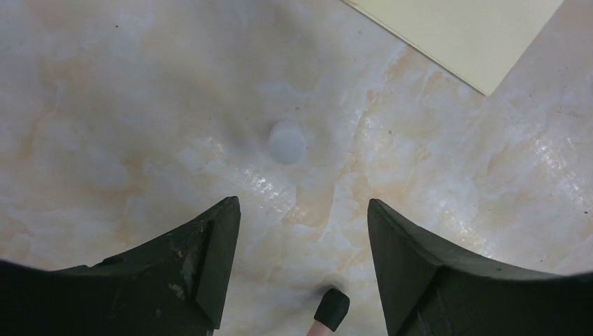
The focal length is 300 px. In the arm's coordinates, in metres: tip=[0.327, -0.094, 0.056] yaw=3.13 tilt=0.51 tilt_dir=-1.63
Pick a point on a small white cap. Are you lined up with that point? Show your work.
Small white cap: at (287, 143)
Spot straight below the gripper: (299, 176)
Error right in the picture ≈ -0.007 m
Error up in the picture ≈ 0.027 m
Picture right, in the arm's axes = (cos(yaw), sin(yaw)) = (cos(3.13), sin(3.13)) = (-1.000, 0.012)
Picture up, in the arm's axes = (-sin(yaw), cos(yaw)) = (-0.012, -1.000)
Move = error right · picture right + error up · picture up = -0.007 · (-1.000, 0.012) + 0.027 · (-0.012, -1.000) = (0.007, -0.027) m
Goal = tip + move = (0.327, -0.094) + (0.007, -0.027) = (0.334, -0.121) m
Length of the move = √(0.007² + (-0.027)²) = 0.028 m
Lined up (within 0.02 m)? 0.028 ≥ 0.02, so no
